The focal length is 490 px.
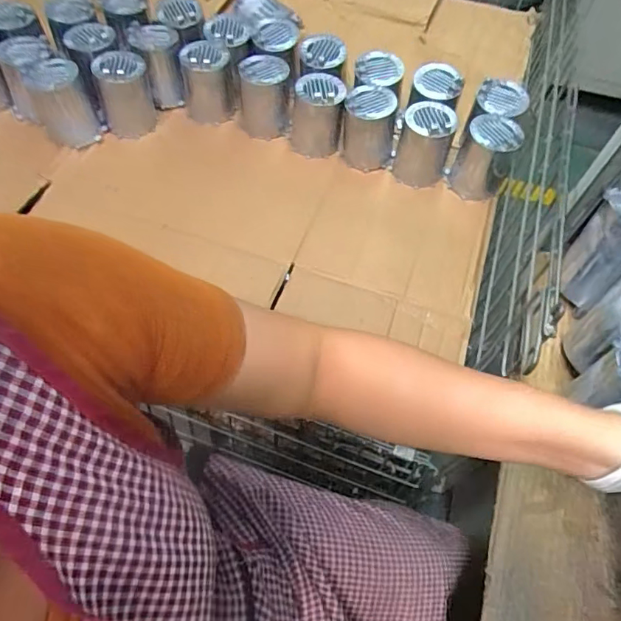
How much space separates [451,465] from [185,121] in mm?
960

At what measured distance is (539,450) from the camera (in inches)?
13.24

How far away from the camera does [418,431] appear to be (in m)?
0.36

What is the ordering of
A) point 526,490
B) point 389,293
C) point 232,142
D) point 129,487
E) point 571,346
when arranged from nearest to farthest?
1. point 129,487
2. point 526,490
3. point 571,346
4. point 389,293
5. point 232,142

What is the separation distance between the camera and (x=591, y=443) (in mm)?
315

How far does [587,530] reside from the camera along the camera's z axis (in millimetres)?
452

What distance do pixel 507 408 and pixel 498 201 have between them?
2.010ft

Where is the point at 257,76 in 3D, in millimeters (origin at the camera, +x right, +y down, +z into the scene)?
(-93, -409, 862)

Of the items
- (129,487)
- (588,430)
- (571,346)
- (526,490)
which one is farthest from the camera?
(571,346)

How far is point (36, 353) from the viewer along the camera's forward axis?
0.23m

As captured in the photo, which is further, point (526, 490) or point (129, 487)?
point (526, 490)

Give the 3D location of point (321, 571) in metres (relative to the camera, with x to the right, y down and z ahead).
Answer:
(0.011, 0.277, 0.523)

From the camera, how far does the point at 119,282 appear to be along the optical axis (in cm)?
26.4

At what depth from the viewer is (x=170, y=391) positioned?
11.73 inches

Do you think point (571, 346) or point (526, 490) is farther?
point (571, 346)

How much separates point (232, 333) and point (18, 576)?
162 mm

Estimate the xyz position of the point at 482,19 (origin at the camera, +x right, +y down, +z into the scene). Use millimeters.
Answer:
(371, -626, 1062)

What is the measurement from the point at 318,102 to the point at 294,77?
0.07m

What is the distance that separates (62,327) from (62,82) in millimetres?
725

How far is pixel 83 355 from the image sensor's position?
0.796ft

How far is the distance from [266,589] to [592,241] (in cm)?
49.0

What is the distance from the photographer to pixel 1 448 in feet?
0.69

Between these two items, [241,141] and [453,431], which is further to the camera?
[241,141]
